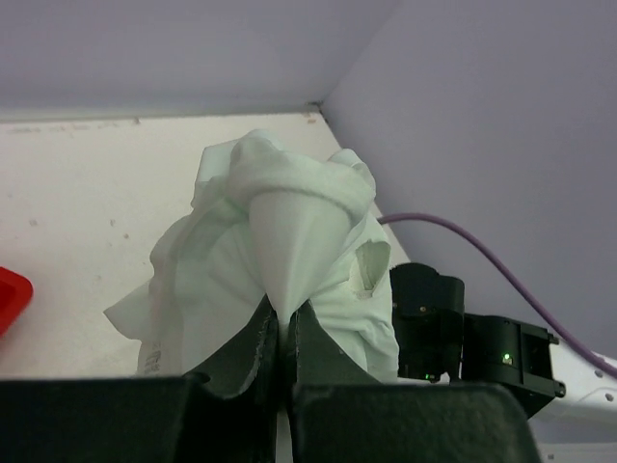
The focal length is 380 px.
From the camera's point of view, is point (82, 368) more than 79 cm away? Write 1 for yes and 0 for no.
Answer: 0
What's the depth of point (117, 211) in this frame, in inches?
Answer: Point (117, 211) sits about 21.1 in away.
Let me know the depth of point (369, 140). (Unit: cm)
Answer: Its depth is about 89.8 cm.
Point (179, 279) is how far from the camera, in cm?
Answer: I'd estimate 15.1 cm.
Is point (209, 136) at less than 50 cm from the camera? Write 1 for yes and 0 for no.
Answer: 0
